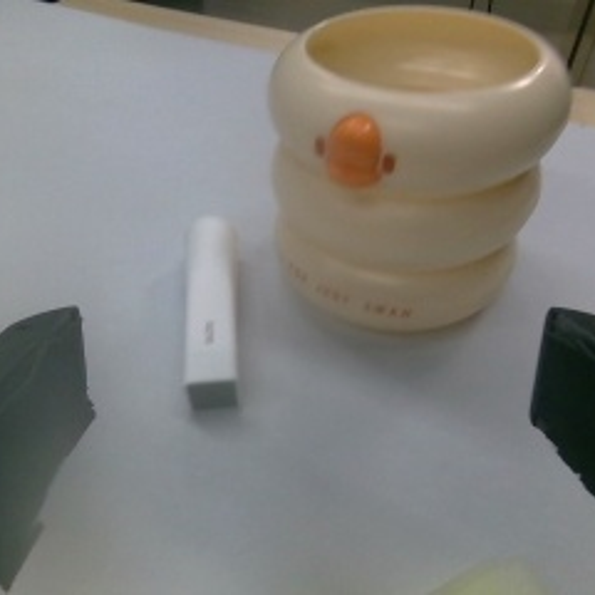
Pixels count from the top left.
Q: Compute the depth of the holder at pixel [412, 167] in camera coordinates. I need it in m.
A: 0.161 m or so.
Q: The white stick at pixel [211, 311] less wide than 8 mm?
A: nope
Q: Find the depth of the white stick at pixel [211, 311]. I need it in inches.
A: Its depth is about 8.2 in.
